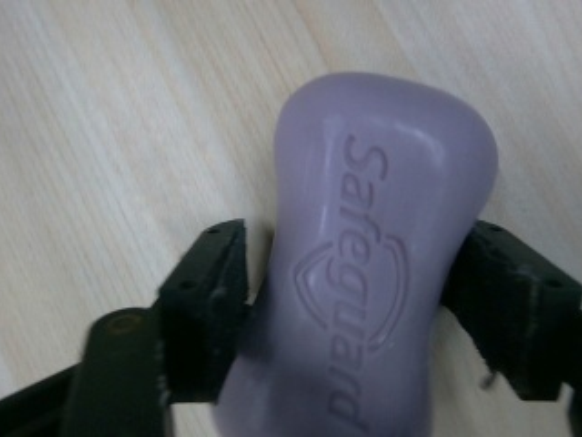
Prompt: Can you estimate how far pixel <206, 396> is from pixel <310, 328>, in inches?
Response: They're about 0.8 in apart.

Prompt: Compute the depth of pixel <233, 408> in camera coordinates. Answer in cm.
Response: 7.5 cm from the camera.

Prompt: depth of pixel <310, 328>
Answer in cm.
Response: Pixel <310, 328> sits about 6.9 cm away.

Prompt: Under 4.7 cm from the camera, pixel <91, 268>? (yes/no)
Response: No

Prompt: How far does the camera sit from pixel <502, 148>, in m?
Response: 0.107 m.

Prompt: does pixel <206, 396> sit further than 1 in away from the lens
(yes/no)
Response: Yes

